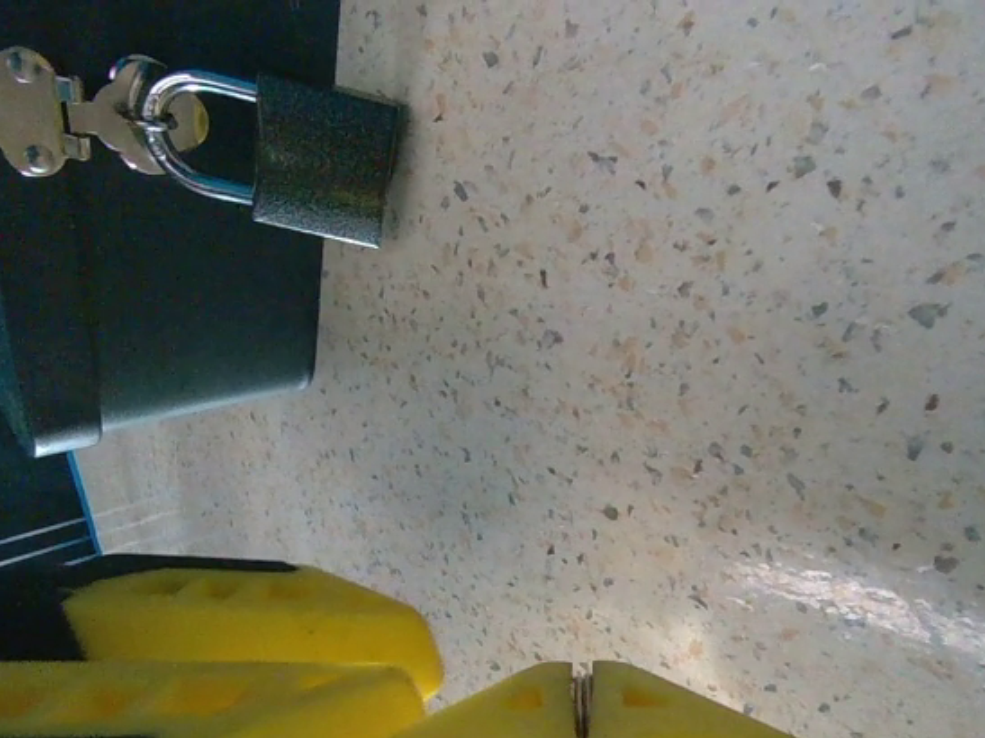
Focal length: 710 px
Q1. Tell me the width of the small dark padlock at (326, 143) in the real world. In centimetres, please. Tell me briefly.
A1. The small dark padlock at (326, 143) measures 2.9 cm across.

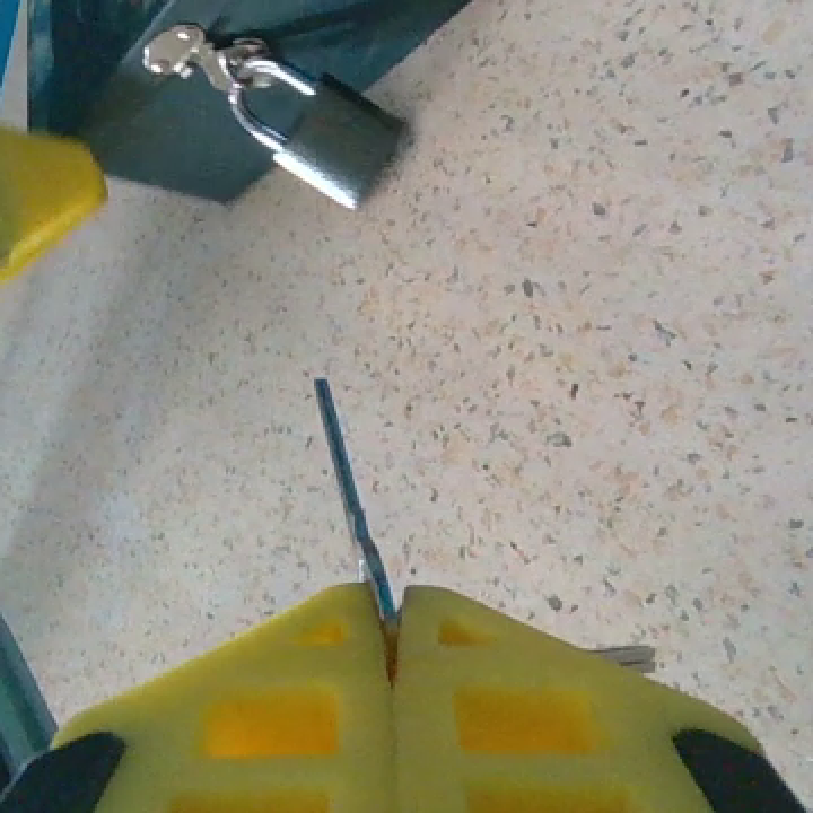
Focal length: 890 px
Q2. Tell me the width of the padlock at (342, 145) in the real world. In centimetres, please. Tell me briefly.
A2. The padlock at (342, 145) measures 2.9 cm across.

